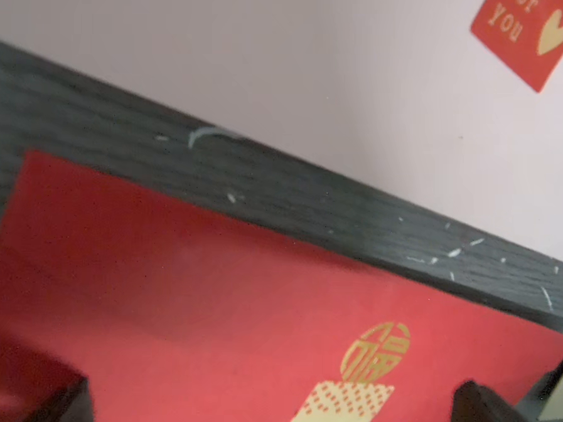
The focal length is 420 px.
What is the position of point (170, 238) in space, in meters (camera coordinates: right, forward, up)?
(-0.021, 0.080, -0.005)

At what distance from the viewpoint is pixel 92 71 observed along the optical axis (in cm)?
5.9

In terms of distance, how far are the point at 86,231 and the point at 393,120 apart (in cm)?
6.3

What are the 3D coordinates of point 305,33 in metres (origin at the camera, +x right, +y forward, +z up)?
(0.004, 0.072, 0.029)

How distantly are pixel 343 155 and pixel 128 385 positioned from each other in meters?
0.07

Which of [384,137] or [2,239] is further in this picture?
[384,137]

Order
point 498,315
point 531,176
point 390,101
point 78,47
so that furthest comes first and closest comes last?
point 498,315 > point 531,176 > point 390,101 > point 78,47

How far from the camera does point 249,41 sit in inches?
2.68

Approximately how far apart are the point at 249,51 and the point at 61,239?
0.04 m

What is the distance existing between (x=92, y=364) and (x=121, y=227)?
1.22 inches

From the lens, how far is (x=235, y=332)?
99 millimetres

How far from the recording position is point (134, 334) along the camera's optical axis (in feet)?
0.29

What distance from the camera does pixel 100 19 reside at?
0.06 meters

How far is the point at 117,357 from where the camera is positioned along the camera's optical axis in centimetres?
8.9

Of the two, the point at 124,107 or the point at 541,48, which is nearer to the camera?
the point at 124,107

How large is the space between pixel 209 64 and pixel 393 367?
105 millimetres

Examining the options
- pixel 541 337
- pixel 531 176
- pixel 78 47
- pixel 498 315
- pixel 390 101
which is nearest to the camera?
pixel 78 47

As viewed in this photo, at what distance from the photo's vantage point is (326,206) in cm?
9.2

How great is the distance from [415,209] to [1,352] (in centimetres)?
9.1

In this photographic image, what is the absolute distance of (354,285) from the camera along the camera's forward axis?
0.357 ft

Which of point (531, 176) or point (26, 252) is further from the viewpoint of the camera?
point (531, 176)

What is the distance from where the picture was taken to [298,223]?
0.09m

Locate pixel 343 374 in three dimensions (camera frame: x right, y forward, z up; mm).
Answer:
(17, 125, -43)
